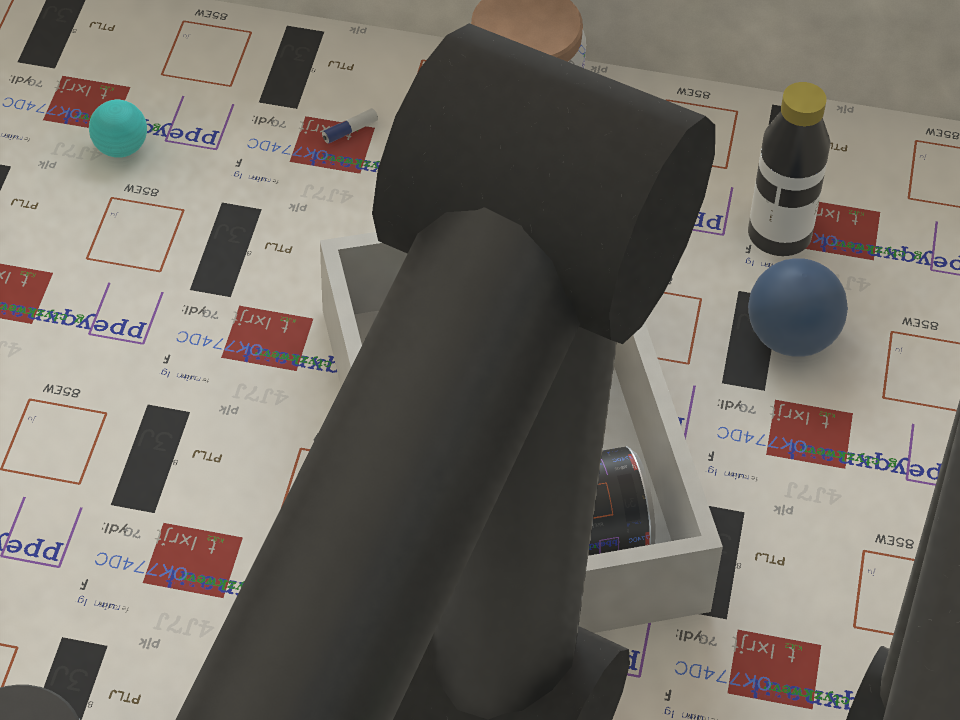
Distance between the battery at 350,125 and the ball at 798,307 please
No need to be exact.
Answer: around 38 cm
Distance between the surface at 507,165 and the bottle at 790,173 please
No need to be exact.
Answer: around 76 cm
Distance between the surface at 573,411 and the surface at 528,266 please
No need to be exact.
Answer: around 13 cm
